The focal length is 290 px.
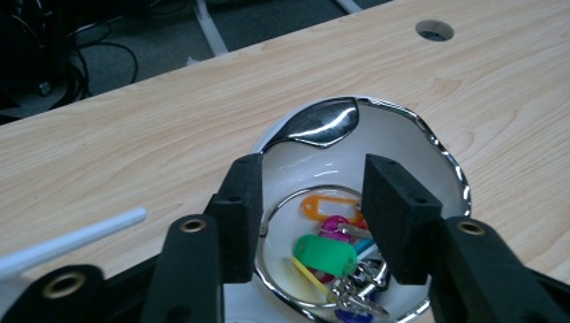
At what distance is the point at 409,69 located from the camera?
13.57 inches

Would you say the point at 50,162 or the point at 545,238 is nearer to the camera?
the point at 545,238

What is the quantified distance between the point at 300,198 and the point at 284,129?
0.297 feet

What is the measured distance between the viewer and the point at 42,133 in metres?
0.30

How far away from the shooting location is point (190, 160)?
10.95 inches

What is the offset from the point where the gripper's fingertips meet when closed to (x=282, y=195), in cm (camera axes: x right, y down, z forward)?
(-1.1, 1.8, 10.7)

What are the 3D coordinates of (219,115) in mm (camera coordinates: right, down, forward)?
(-69, -49, 309)

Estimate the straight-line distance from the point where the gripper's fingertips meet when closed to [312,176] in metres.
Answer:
0.11

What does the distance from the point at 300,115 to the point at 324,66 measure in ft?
0.72

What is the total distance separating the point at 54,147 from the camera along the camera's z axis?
28.8 cm

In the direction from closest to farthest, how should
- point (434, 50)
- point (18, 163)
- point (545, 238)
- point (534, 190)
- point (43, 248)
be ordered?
point (43, 248) < point (545, 238) < point (534, 190) < point (18, 163) < point (434, 50)

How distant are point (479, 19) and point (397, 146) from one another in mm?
339

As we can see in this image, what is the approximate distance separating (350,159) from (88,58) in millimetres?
1574

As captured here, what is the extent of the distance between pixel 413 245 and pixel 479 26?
0.44 m

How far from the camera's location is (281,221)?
0.22 metres

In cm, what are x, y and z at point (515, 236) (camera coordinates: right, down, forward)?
(18.6, 6.0, 23.4)

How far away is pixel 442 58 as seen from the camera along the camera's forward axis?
0.35m

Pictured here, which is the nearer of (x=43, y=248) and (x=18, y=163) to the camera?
(x=43, y=248)

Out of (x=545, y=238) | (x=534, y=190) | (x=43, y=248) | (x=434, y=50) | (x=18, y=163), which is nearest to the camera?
(x=43, y=248)

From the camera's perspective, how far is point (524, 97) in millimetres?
317

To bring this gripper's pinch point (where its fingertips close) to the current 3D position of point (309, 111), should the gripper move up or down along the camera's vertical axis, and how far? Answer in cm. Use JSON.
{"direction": "up", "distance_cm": 3.4}

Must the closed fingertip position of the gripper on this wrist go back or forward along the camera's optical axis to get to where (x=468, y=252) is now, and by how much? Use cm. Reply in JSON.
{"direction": "back", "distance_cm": 5.4}

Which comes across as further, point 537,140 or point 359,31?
point 359,31

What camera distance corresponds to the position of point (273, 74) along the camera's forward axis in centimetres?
34.3

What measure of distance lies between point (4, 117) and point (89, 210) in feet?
4.13

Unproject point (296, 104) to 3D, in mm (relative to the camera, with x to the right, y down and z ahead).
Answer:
(12, -62, 317)

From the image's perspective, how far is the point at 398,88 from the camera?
328 mm
